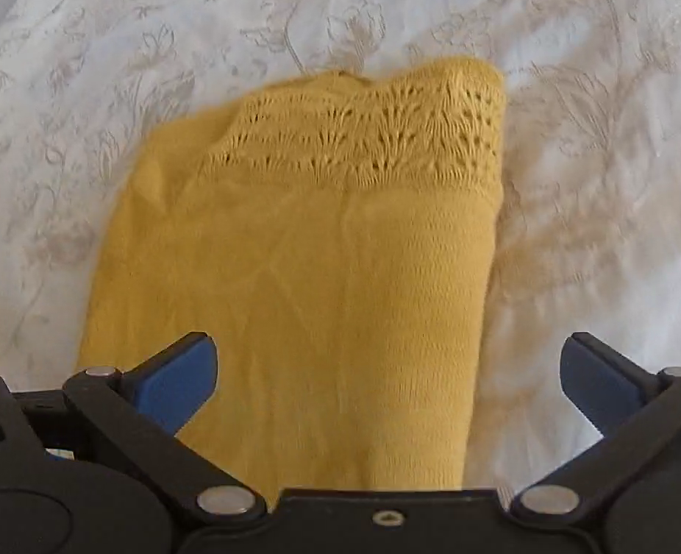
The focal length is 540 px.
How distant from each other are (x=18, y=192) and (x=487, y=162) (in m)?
0.434

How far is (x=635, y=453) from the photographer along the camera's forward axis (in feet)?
0.210

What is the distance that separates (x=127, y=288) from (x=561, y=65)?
249 mm

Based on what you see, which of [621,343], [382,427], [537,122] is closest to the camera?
[621,343]

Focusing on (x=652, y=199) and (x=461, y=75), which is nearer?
(x=652, y=199)

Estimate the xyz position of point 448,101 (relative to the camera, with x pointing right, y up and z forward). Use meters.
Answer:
(0.044, 0.072, 0.216)

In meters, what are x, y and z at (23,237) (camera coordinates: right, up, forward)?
(-0.267, 0.026, 0.408)

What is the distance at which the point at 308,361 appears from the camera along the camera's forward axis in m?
0.212

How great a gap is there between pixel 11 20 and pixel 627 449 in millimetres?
926

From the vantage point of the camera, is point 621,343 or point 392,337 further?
point 392,337

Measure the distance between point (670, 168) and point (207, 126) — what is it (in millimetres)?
248

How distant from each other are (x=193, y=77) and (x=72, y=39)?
0.323 metres

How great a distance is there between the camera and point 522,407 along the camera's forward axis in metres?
0.173

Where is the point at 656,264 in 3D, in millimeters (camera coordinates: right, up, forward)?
(107, 2, 166)

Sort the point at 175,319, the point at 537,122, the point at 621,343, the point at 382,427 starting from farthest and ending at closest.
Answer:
the point at 175,319, the point at 537,122, the point at 382,427, the point at 621,343

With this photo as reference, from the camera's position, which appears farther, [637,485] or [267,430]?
[267,430]

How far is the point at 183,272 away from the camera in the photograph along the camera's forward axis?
0.271 m

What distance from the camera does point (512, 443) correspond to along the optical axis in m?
0.171

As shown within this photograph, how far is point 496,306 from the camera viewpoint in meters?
0.190

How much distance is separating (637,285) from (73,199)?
1.244 feet

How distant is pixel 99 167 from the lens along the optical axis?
38.0 cm

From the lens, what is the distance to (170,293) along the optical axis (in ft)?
0.890

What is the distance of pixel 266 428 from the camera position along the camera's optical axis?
21.3 centimetres
